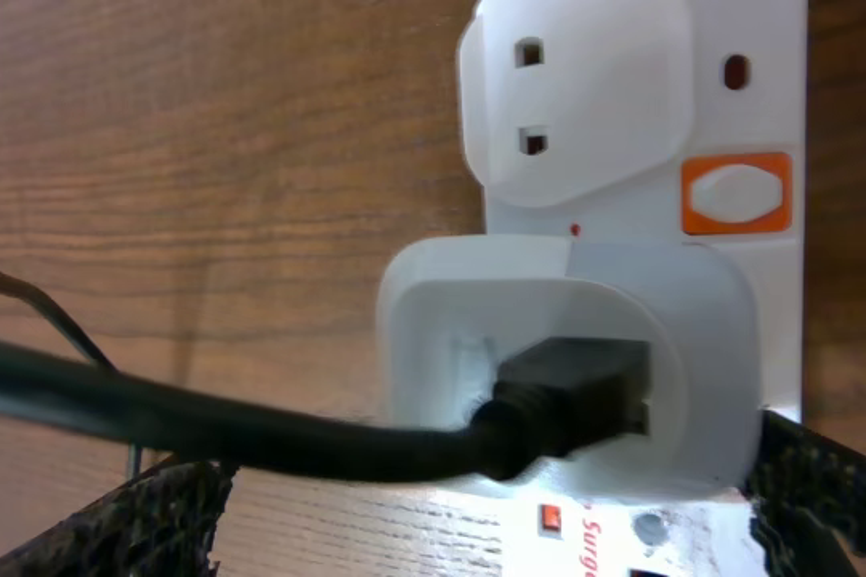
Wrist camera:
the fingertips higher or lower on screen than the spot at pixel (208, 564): higher
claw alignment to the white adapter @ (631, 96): right: 35mm and up: 62mm
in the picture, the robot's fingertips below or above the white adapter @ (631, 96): below
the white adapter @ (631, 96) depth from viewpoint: 105mm
